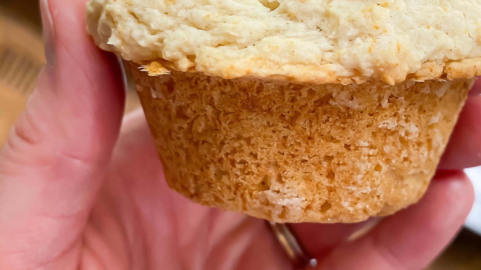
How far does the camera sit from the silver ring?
7 in

